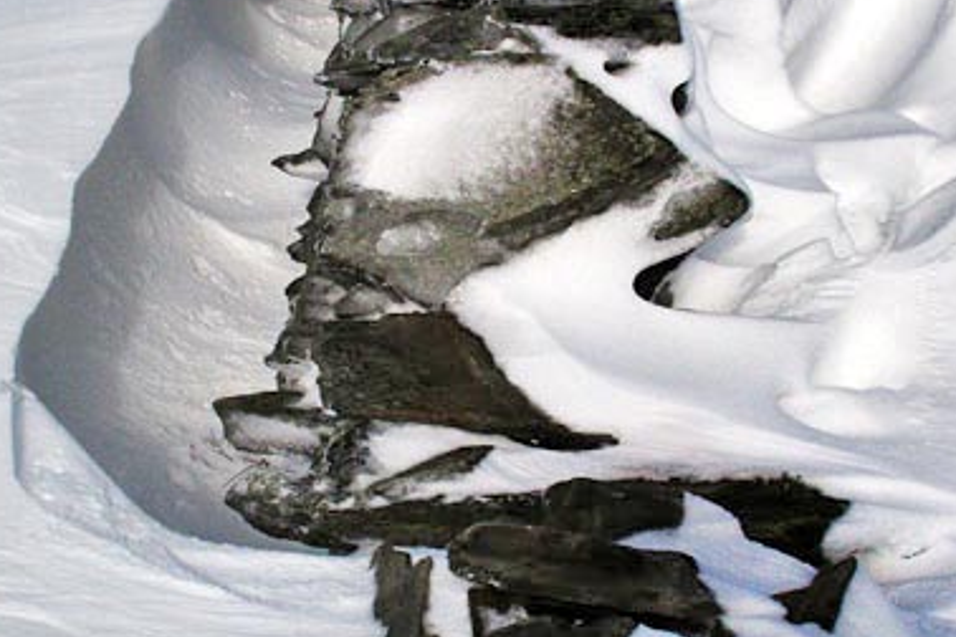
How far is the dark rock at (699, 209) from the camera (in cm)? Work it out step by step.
Opposite edges: (651, 227), (748, 205)
Real size ~ 25.3 cm
Size in pixels = sqrt((748 - 651)**2 + (227 - 205)**2) = 99 px
Focal length ~ 1390 px
Distance from the camera = focal length * real size / size in pixels = 1390 * 25.3 / 99 = 355.2 cm
